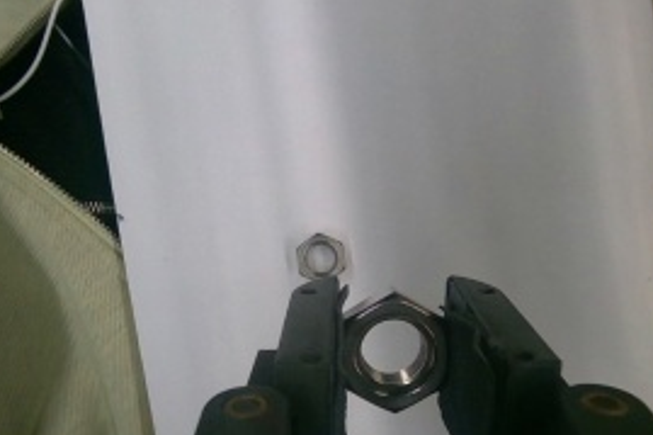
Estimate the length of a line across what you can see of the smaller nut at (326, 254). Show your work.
True span ≈ 2.2 cm
Endpoints: (296, 258), (345, 252)
Span in the image = √((345 - 296)² + (258 - 252)²) = 49 px
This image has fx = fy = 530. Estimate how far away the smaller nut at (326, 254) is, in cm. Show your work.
Distance = focal length × true span / span in the image = 530 × 2.2 / 49 = 23.8 cm
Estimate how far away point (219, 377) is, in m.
0.25
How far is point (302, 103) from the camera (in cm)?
24.1
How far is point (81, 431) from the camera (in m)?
0.29
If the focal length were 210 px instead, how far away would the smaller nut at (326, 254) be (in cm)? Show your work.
Distance = focal length × true span / span in the image = 210 × 2.2 / 49 = 9.4 cm
